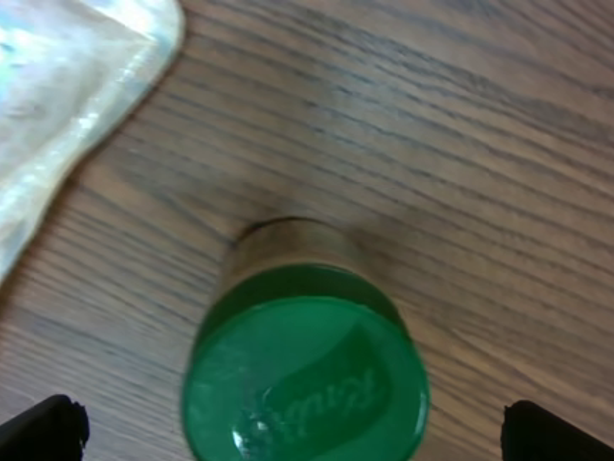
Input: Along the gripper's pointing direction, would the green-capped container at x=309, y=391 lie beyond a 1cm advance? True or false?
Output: True
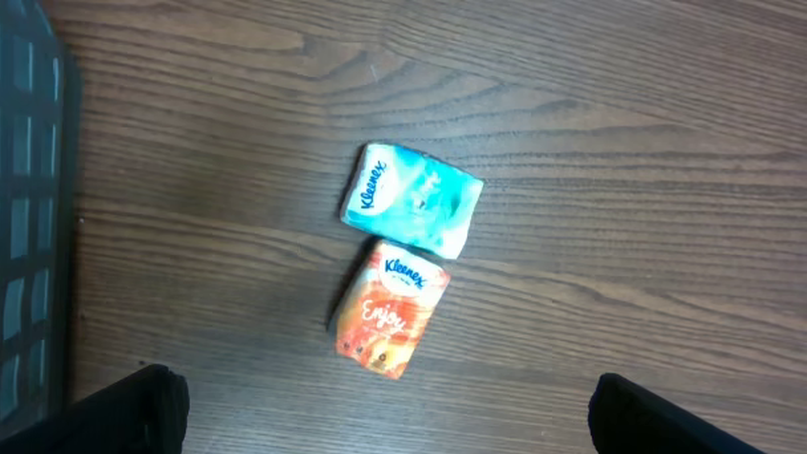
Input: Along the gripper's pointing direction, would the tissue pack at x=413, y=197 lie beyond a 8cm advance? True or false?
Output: True
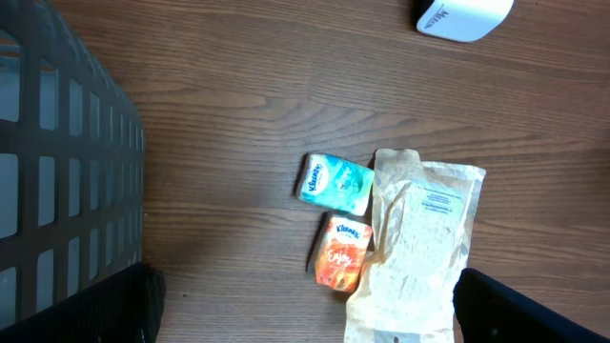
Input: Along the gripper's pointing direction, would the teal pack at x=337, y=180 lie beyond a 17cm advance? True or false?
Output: True
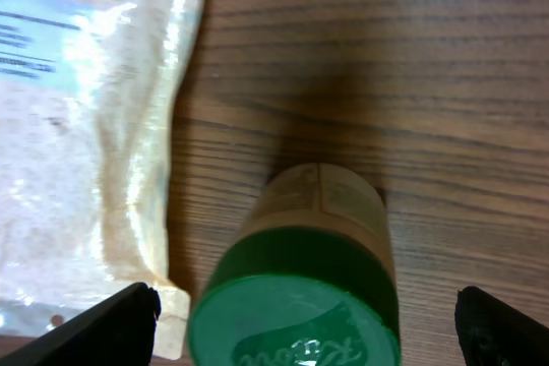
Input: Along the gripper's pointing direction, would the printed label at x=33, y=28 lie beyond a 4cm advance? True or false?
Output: True
